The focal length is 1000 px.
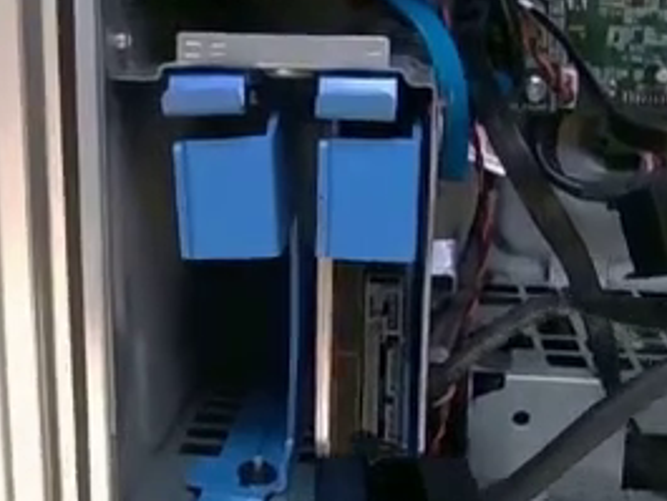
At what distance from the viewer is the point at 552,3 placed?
0.323 metres

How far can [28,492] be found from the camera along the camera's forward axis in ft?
1.368

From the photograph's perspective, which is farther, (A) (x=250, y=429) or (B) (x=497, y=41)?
(A) (x=250, y=429)

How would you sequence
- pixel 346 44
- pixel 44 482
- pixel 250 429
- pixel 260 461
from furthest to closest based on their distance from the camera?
pixel 44 482
pixel 250 429
pixel 260 461
pixel 346 44

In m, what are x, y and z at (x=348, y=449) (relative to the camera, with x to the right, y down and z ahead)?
(0.003, 0.045, 0.231)

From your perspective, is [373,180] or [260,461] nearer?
[373,180]

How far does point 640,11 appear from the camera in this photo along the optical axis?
1.056 feet

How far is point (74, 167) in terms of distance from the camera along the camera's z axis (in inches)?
7.88

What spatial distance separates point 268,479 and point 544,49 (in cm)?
16.5

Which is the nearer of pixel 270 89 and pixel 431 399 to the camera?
pixel 270 89

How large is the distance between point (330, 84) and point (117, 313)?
7.5cm

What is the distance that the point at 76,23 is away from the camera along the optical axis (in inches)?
7.54

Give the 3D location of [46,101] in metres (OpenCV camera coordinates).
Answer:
(-0.109, -0.056, 0.371)

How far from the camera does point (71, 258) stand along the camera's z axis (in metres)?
0.205

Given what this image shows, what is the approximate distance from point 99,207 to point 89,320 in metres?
0.025

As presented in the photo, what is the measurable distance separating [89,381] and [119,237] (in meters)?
0.033

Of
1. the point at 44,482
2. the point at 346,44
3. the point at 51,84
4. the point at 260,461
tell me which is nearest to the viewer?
the point at 346,44

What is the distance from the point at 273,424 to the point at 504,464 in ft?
0.216

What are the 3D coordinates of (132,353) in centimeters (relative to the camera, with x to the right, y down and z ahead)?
(-5.0, 2.5, 24.7)

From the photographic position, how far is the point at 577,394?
276 millimetres

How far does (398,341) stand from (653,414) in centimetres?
9.3

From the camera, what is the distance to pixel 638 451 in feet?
0.918

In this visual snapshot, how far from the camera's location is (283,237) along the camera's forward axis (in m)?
0.218
